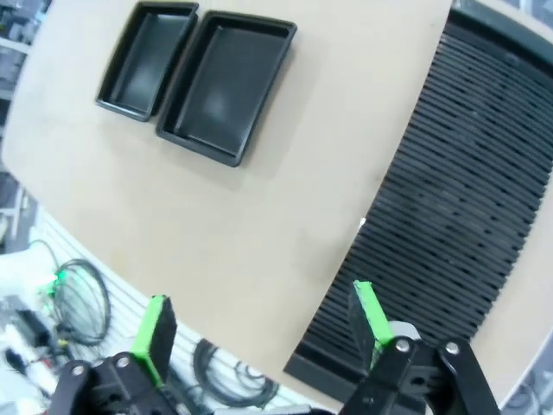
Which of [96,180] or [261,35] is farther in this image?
[96,180]

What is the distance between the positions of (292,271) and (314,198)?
0.300 feet

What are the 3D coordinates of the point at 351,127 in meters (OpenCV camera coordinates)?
(0.085, -0.100, 0.344)

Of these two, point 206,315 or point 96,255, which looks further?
point 96,255

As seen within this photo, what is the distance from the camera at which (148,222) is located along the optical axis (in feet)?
1.432

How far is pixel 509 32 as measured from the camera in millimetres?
235

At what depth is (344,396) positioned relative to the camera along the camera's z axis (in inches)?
12.28

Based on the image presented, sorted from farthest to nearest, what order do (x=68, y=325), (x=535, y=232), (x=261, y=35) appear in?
(x=68, y=325), (x=261, y=35), (x=535, y=232)

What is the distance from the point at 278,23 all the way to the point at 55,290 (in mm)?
842

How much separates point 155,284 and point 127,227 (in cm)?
9.8

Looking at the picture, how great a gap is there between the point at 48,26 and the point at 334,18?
2.345 ft

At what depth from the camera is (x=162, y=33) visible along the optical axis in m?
0.417

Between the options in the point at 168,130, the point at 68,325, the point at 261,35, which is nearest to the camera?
the point at 261,35

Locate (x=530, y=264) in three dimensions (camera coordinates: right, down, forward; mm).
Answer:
(296, 59, 276)

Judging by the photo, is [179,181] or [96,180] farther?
[96,180]

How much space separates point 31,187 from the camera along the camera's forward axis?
0.544 metres

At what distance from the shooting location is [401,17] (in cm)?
31.6

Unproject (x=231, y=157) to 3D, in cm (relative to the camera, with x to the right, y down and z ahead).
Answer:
(-5.4, -6.6, 36.2)

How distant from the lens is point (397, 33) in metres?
0.320

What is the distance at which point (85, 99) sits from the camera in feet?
1.561

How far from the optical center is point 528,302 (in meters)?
0.277

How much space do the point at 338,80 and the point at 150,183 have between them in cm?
29.5

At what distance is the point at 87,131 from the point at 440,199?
1.817 ft
